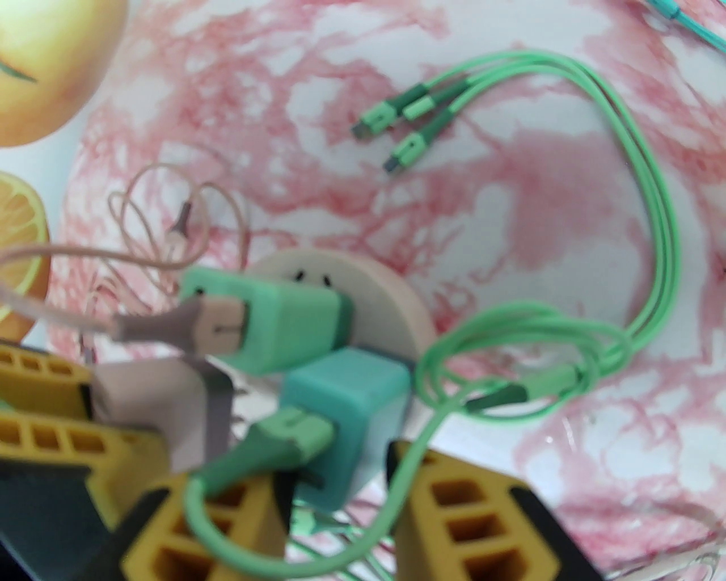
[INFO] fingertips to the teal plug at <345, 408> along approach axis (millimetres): 7
